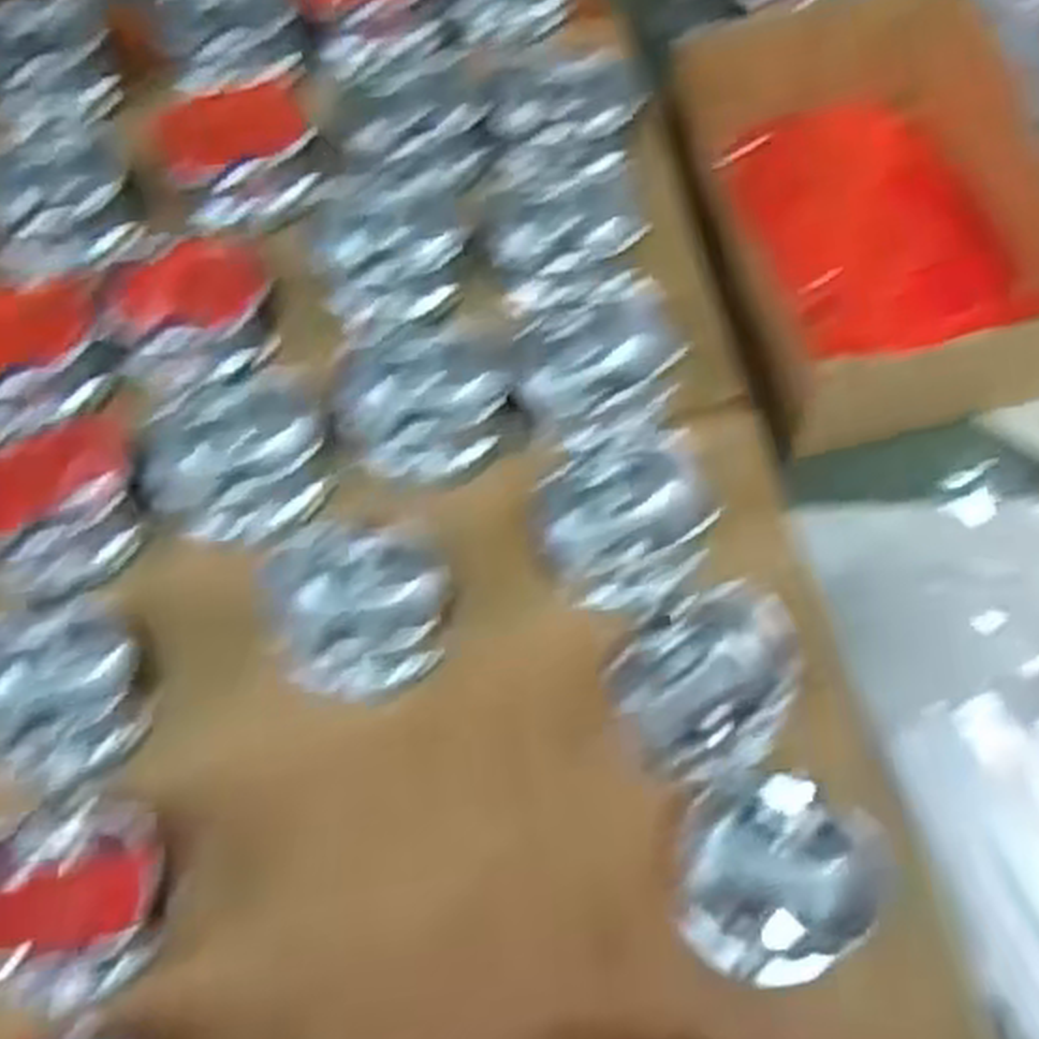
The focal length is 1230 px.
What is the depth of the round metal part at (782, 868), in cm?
44.3
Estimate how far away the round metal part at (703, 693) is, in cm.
46.7
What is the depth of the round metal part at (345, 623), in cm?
47.9
